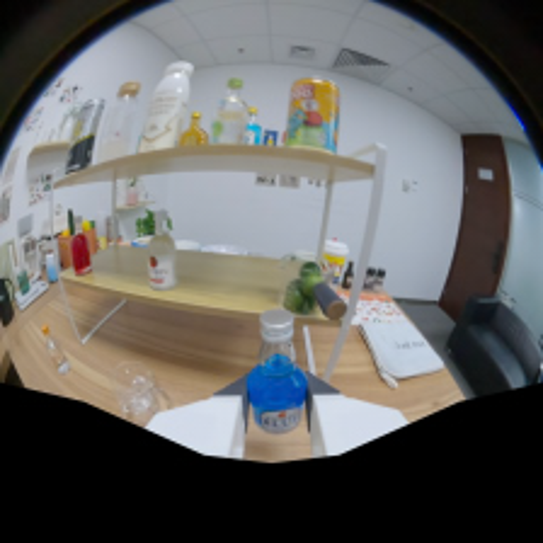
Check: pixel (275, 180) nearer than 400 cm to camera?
Yep.
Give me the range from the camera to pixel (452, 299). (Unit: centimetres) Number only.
200.3
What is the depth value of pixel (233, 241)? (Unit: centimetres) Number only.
208.7
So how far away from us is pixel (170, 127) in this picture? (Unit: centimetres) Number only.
17.9
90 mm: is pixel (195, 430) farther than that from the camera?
Nope.
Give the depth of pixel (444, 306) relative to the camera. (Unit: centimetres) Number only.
212.7
